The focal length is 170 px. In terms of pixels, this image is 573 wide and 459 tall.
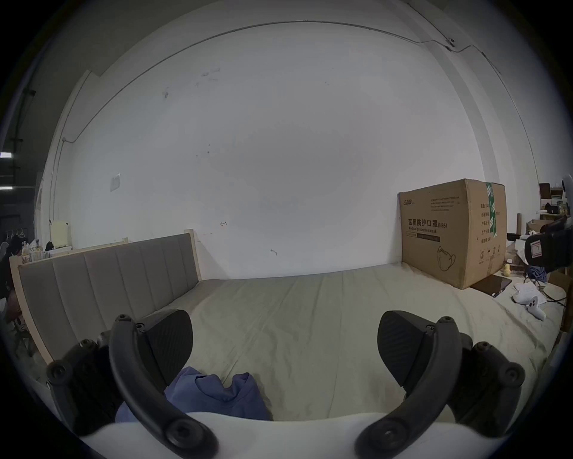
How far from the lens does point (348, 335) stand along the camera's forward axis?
44.1 cm

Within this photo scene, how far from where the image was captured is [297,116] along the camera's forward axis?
1042 millimetres

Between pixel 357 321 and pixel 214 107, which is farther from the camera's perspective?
pixel 214 107

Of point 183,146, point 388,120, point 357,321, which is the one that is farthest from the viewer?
point 183,146

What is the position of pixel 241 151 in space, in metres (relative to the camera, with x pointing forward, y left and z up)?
(1.085, 0.319, 0.557)

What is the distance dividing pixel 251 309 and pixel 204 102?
5.170ft

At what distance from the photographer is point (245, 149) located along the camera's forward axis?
1083 mm

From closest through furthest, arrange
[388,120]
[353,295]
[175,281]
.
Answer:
1. [353,295]
2. [175,281]
3. [388,120]

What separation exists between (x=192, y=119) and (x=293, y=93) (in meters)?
0.852

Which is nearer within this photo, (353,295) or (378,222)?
(353,295)

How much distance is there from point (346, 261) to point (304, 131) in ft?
3.094

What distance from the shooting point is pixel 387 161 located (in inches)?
40.29

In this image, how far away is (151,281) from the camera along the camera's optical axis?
25.76 inches

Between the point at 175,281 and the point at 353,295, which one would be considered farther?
the point at 175,281

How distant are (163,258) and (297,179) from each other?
3.133ft

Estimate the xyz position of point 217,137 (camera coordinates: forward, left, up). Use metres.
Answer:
(1.085, 0.522, 0.692)

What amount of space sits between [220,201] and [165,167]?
64.1 cm

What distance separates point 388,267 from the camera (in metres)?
0.982

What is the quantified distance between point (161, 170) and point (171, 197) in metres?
0.284

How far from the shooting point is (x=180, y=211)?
3.734ft

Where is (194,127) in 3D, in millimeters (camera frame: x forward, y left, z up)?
(1086, 749, 839)

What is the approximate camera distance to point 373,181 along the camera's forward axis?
104.7cm

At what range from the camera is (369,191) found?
1055 mm
